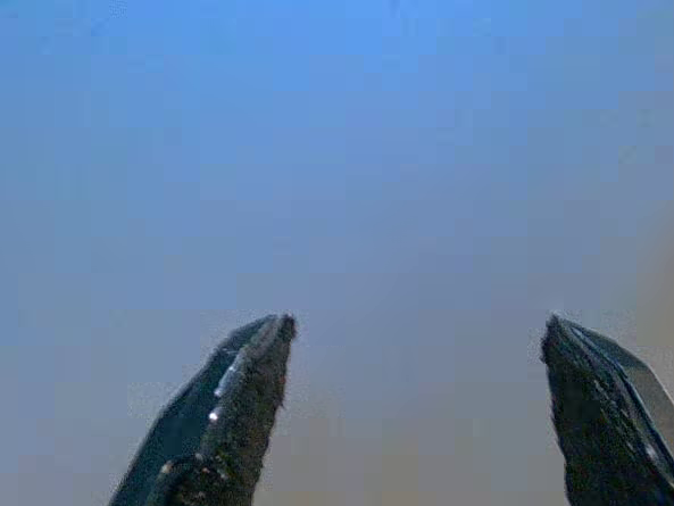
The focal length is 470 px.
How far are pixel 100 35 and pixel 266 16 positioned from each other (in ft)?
0.201

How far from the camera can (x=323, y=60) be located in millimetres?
194

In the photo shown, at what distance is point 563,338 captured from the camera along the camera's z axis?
0.099 metres

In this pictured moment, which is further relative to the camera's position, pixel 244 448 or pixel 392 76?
pixel 392 76

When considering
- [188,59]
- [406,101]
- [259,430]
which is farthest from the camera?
[406,101]

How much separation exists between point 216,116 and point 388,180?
3.40 inches

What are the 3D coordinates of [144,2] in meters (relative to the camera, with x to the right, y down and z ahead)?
(-0.070, -0.091, 0.167)

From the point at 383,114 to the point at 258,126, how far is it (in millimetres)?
58

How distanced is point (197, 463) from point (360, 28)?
17.9 cm

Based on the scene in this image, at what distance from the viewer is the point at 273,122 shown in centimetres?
20.0

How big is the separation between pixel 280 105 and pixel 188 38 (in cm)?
4.3

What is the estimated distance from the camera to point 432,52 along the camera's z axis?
0.205 m

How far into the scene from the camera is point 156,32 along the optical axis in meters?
0.173

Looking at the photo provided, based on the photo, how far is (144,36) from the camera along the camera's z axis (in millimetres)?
172

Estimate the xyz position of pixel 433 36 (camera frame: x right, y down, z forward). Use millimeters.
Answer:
(43, -96, 201)

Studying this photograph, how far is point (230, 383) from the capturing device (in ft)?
0.268

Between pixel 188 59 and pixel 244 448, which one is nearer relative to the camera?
pixel 244 448

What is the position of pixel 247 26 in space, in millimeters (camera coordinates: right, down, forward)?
(-35, -89, 180)

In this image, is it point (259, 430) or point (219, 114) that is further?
point (219, 114)

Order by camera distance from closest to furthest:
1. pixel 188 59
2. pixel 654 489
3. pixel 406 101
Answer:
pixel 654 489 → pixel 188 59 → pixel 406 101

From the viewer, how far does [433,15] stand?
19.7cm

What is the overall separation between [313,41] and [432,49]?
55 mm

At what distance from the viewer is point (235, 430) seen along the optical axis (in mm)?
79
